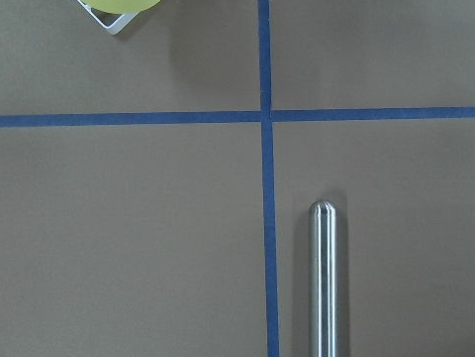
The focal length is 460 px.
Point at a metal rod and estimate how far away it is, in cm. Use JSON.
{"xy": [323, 211], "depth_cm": 37.9}
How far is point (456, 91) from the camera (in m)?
0.403
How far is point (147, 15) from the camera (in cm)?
39.0
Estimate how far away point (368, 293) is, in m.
0.396
